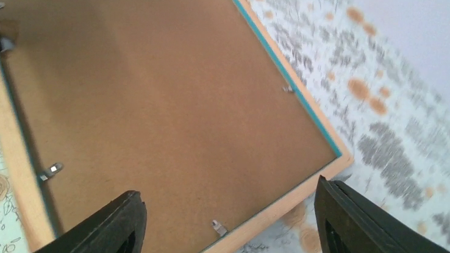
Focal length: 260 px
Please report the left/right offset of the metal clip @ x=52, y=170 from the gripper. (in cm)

Left 16.4 cm.

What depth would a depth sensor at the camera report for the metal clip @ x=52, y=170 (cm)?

24.0 cm.

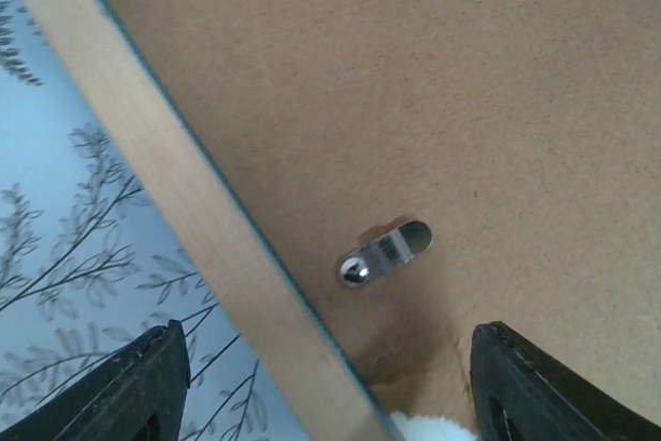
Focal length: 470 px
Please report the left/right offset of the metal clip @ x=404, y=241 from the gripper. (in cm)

Right 1.9 cm.

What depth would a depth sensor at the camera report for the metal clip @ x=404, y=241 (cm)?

11.5 cm.

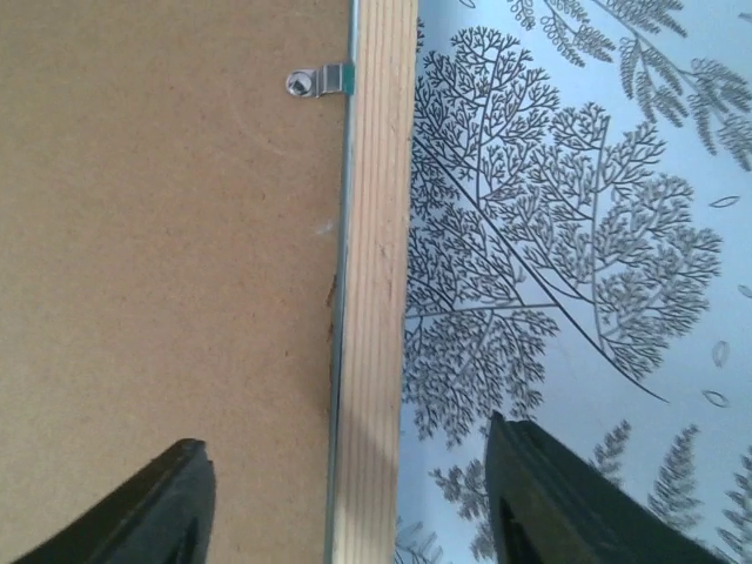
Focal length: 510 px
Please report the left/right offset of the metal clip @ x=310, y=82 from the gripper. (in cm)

Left 1.1 cm.

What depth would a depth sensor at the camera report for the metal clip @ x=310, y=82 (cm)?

14.0 cm.

